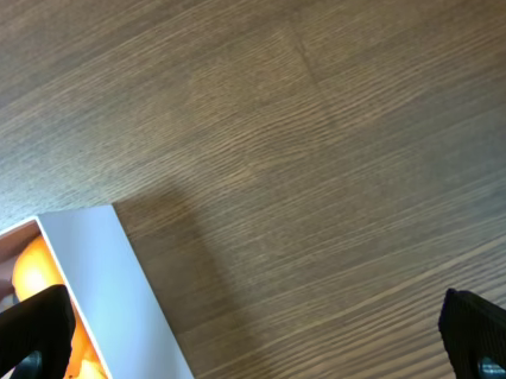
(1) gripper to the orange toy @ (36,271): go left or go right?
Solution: left
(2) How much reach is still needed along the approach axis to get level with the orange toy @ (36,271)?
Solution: 12.8cm
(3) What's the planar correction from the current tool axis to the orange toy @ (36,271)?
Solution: 15.3cm to the left; 9.9cm down
